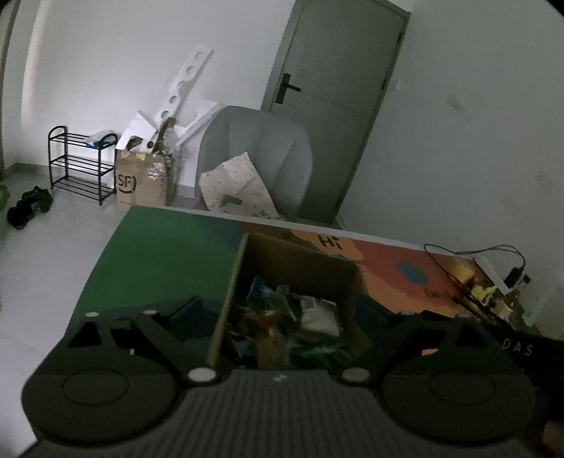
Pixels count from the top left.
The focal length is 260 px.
<question>What's the depth to the point at column 186, row 195?</question>
<answer>1897 mm.</answer>
<question>How far is the point at column 114, row 93 from me, looking through this camera?</question>
<answer>1395 mm.</answer>
<question>What is the distance between the camera and the point at column 145, row 282?</question>
<answer>325 mm.</answer>
<question>Given the point at column 314, row 214 and the point at column 270, row 317, return the one closer to the camera.</question>
<answer>The point at column 270, row 317.</answer>
<question>Distance from camera to the point at column 331, row 263: does it exceed 200 mm?</question>
<answer>Yes.</answer>
<question>Where along the depth axis is the point at column 485, row 196, counting from the camera?</question>
<answer>856 mm.</answer>
<question>Any idea how far the point at column 485, row 196 is from the point at column 114, row 93?</question>
<answer>2292 mm.</answer>
